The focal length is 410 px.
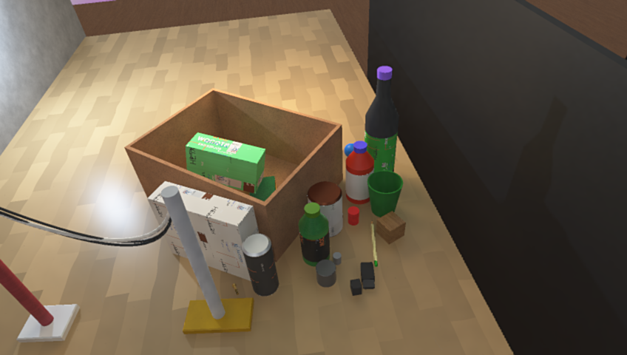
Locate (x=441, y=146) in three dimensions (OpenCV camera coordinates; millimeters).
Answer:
(436, -104, 1378)

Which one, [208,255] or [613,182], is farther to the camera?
[208,255]

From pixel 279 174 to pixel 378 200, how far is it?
0.301 metres

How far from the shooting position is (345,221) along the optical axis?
93.9 centimetres

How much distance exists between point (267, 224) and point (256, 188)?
20.8 centimetres

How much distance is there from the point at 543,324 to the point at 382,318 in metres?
0.452

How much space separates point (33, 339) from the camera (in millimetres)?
751

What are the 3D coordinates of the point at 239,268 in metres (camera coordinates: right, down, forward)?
(-0.149, 0.182, 0.815)

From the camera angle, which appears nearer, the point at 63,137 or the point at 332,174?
the point at 332,174

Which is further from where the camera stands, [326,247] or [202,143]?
[202,143]

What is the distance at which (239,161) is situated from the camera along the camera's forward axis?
92.7 centimetres

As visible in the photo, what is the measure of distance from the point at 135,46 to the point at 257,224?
137.0 cm

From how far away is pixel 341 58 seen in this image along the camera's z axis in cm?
158.5

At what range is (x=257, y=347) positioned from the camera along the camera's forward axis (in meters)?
0.725

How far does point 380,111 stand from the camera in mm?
888

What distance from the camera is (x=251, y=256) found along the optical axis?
715mm

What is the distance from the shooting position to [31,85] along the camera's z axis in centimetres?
143.3
